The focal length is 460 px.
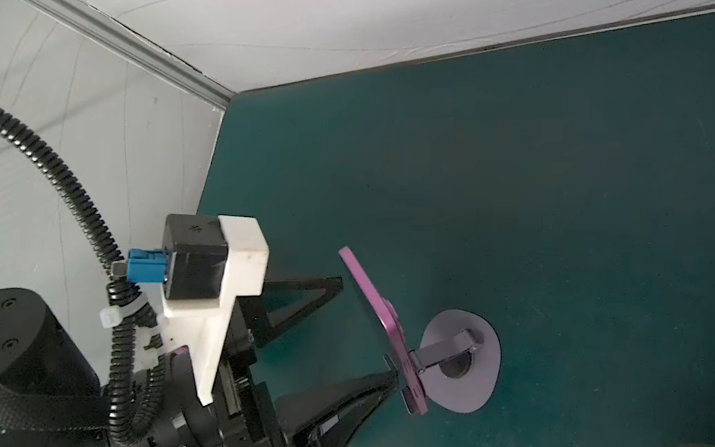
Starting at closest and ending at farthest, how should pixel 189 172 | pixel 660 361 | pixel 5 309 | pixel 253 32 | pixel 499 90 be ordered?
pixel 5 309, pixel 660 361, pixel 499 90, pixel 253 32, pixel 189 172

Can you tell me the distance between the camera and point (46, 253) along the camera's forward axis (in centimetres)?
67.4

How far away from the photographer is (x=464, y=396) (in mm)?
413

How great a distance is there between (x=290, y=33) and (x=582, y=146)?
378 mm

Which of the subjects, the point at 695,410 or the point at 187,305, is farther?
the point at 695,410

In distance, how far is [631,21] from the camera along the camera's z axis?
43.0cm

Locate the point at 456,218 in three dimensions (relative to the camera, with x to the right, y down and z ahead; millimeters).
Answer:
(102, -4, 475)

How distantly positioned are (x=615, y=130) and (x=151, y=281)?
38.0 centimetres

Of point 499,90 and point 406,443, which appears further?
point 499,90

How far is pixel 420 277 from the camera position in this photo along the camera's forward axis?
48.2 cm

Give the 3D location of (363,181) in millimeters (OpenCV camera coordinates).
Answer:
(8, -49, 578)

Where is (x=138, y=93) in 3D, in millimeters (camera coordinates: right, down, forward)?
(-354, -196, 758)

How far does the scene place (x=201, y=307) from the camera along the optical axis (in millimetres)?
230

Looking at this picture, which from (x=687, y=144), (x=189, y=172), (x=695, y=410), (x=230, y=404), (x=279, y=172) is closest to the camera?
(x=230, y=404)

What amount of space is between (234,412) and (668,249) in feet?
1.065

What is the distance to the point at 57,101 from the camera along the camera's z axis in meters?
0.676

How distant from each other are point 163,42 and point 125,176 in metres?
0.205

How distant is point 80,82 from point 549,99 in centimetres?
65.1

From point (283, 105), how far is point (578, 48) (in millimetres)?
441

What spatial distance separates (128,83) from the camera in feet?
2.449

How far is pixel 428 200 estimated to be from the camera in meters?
0.505

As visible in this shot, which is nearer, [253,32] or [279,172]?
[253,32]

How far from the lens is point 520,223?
430 millimetres
